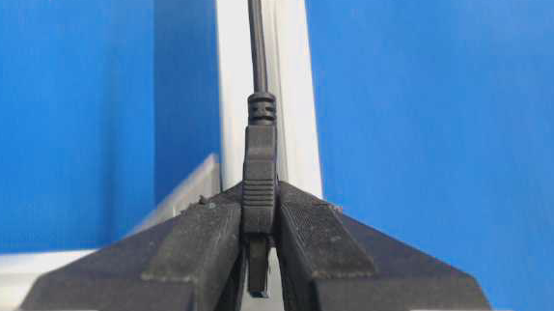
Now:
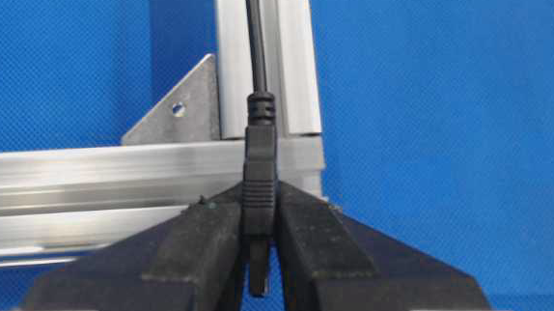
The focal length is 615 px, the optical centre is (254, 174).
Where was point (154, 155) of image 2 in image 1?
hidden
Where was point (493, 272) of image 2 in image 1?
out of view
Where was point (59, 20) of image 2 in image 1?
[63, 116]
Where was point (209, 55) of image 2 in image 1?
[213, 155]
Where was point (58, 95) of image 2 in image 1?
[60, 193]
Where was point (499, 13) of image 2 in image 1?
[506, 108]
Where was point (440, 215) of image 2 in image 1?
out of view
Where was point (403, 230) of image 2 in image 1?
out of view
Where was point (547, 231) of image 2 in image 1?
out of view
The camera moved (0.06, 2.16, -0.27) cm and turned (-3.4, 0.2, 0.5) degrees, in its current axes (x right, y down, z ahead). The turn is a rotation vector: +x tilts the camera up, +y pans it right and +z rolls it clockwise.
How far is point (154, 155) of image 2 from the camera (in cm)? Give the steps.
In image 1: hidden, so can't triangulate
Depth ≈ 17.2 cm
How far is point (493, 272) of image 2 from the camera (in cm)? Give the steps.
In image 1: out of view, so can't triangulate
Depth ≈ 19.8 cm
